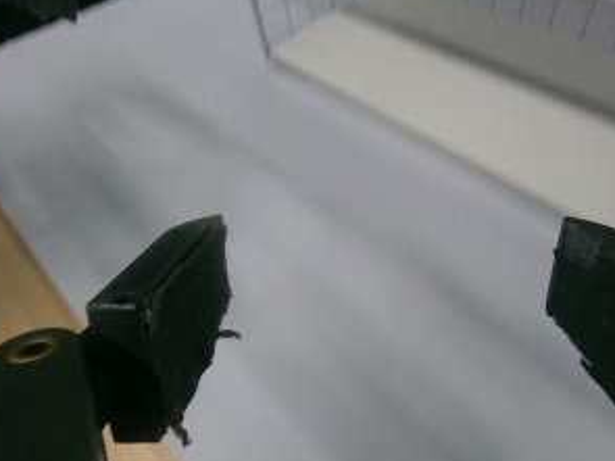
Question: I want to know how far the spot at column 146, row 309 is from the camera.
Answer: The camera is 0.065m from the spot at column 146, row 309.

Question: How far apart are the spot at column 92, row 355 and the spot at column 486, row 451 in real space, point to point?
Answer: The distance is about 0.179m.

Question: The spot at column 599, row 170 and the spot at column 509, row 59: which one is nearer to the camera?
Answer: Should be the spot at column 599, row 170.

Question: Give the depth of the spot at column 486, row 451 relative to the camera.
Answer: Approximately 0.188m.

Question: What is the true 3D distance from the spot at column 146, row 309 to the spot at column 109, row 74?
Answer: Roughly 0.399m.

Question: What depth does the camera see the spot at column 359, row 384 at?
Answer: Approximately 0.214m.

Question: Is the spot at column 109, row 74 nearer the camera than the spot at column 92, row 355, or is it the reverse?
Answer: Going with the spot at column 92, row 355.

